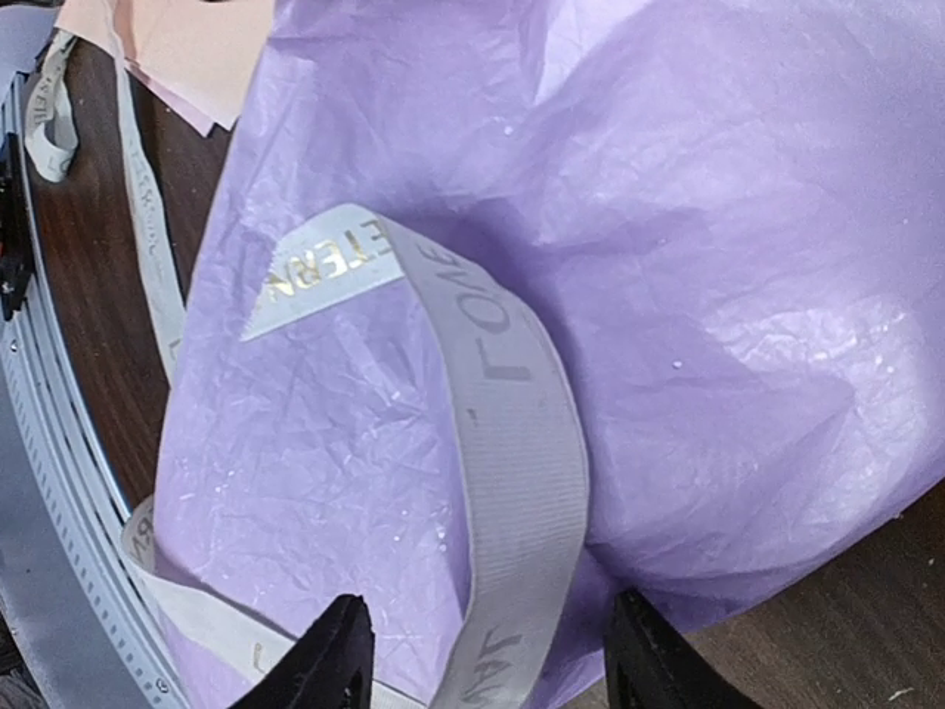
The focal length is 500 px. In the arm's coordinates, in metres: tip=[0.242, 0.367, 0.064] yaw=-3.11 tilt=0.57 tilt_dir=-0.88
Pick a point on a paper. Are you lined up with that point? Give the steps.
Paper: pixel (198, 48)
Going straight down, the gripper lands at: (487, 619)
Offset right in the picture ≈ -0.156 m
Offset up in the picture ≈ 0.206 m
Picture right, in the arm's axes = (cos(yaw), sin(yaw)) = (cos(-3.11), sin(-3.11)) = (-1.000, -0.032)
Picture up, in the arm's axes = (-sin(yaw), cos(yaw)) = (0.032, -1.000)
Move = offset right × picture right + offset up × picture up = -0.156 × (-1.000, -0.032) + 0.206 × (0.032, -1.000) = (0.163, -0.201) m
New position = tip + move = (0.242, 0.367) + (0.163, -0.201) = (0.405, 0.166) m
Distance to move = √(0.163² + (-0.201)²) = 0.259 m
Lined up (within 0.02 m)? 0.259 ≥ 0.02, so no
